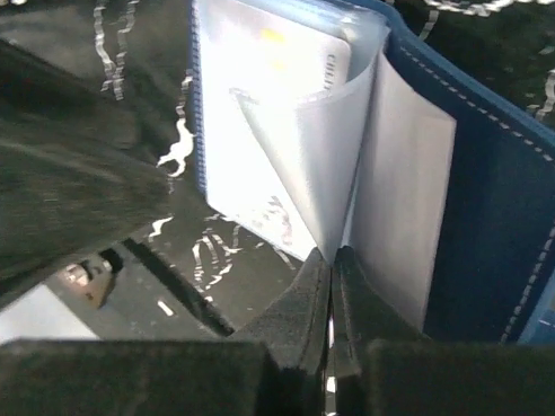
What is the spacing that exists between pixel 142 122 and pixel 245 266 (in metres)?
0.083

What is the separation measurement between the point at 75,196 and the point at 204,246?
0.152m

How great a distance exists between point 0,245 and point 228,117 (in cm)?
9.2

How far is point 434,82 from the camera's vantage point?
104mm

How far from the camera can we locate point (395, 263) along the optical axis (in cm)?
11.3

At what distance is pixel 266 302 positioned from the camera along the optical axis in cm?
24.9

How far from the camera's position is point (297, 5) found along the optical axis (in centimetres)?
14.0

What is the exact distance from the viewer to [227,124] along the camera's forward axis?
179 millimetres

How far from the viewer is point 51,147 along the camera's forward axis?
96 millimetres

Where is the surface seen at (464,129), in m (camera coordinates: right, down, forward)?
(0.039, -0.017, 0.099)

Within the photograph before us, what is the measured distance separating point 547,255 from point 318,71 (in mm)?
85

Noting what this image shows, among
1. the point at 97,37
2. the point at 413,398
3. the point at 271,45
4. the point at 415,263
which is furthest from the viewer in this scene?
the point at 97,37

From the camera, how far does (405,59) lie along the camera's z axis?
0.369 feet

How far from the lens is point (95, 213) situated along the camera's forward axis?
0.110 metres

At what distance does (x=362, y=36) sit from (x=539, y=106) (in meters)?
0.052

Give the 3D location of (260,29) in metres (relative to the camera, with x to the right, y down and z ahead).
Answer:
(-0.005, -0.055, 0.152)

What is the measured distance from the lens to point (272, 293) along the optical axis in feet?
0.793

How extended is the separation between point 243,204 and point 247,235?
4.0 centimetres

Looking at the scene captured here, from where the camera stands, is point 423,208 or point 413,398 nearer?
point 413,398

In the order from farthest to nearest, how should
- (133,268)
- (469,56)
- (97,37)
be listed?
(133,268), (97,37), (469,56)

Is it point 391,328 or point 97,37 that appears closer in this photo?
point 391,328

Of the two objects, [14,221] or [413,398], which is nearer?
[413,398]

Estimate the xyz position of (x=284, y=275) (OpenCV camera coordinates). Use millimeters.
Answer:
(4, 31, 228)
